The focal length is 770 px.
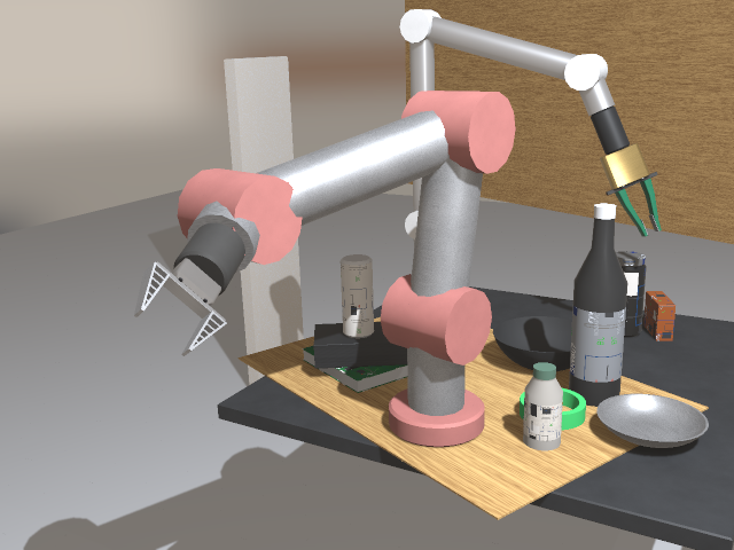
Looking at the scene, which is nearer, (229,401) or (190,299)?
(190,299)

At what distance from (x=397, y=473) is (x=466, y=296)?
51.58 inches

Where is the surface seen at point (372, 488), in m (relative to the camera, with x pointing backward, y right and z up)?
(-2.145, 0.014, -0.595)

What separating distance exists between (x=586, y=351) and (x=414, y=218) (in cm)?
46.2

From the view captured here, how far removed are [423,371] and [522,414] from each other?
0.590 feet

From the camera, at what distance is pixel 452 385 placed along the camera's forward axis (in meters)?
1.073

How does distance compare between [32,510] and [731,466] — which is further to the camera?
[32,510]

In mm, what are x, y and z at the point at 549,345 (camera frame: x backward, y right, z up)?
(-1382, 326, -126)

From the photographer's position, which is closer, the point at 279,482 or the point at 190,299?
the point at 190,299

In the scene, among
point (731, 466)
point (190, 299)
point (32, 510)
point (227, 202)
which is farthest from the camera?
point (32, 510)

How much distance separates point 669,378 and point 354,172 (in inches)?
26.22

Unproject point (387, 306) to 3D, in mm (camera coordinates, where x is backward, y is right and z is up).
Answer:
(-1075, 28, -44)

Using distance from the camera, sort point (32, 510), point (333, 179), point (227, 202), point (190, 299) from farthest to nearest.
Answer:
point (32, 510), point (333, 179), point (227, 202), point (190, 299)

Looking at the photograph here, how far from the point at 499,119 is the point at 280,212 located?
1.041ft

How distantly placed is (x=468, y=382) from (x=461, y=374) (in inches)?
7.62

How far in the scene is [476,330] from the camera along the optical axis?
3.472 feet

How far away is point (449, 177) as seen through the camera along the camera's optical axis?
1.013 meters

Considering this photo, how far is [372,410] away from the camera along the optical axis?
1178 mm

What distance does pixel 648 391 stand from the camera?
1219 millimetres

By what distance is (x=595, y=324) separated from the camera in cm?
113.8

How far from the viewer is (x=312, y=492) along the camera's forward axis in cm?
213.6

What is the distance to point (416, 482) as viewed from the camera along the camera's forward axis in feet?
7.114

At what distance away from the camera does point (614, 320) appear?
113.5cm
